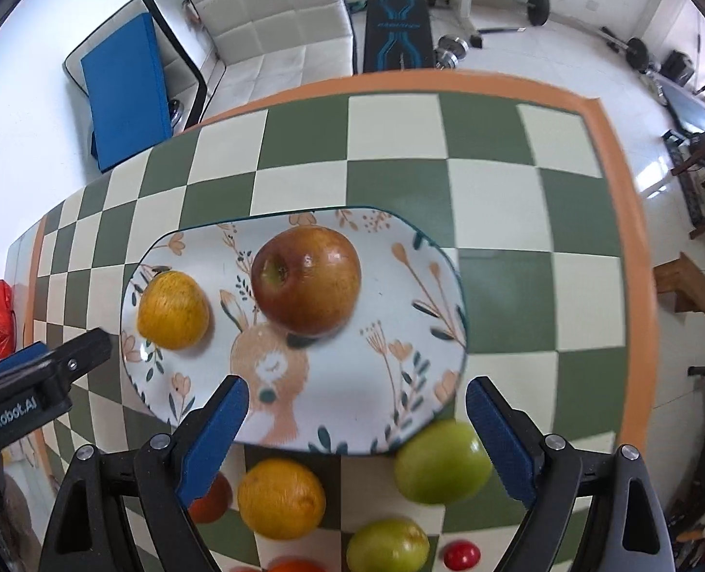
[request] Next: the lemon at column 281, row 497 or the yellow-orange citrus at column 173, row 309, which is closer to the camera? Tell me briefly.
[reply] I'd say the lemon.
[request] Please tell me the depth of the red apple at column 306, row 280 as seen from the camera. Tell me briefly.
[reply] The camera is 147 mm from the red apple at column 306, row 280.
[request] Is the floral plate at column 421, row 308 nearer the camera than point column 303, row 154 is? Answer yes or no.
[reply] yes
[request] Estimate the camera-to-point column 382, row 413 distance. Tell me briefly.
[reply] It's roughly 178 mm from the lens.
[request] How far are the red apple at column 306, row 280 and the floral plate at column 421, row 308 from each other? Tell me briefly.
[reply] My estimate is 80 mm.
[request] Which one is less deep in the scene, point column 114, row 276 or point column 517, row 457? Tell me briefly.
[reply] Point column 517, row 457 is in front.
